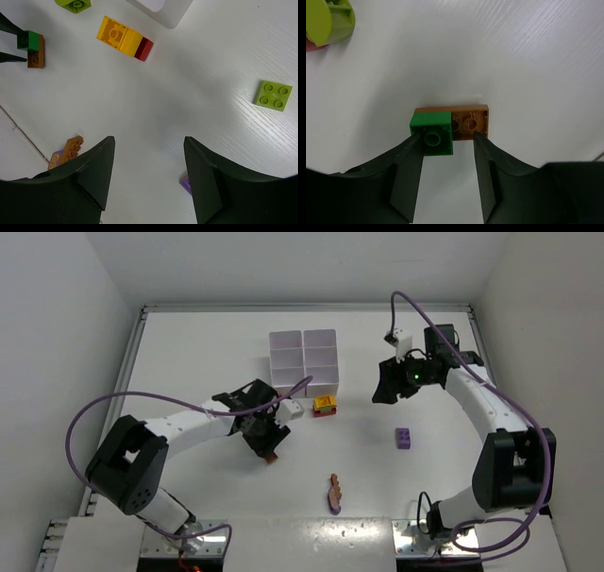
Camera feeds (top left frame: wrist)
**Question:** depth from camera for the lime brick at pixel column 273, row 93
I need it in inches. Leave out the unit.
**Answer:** 8.7

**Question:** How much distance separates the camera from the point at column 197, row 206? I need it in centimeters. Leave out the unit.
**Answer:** 11.0

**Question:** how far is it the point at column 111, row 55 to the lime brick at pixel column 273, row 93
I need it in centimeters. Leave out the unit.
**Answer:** 24.4

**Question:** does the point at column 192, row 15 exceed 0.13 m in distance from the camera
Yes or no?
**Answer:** yes

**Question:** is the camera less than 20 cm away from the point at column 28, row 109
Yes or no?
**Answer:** no

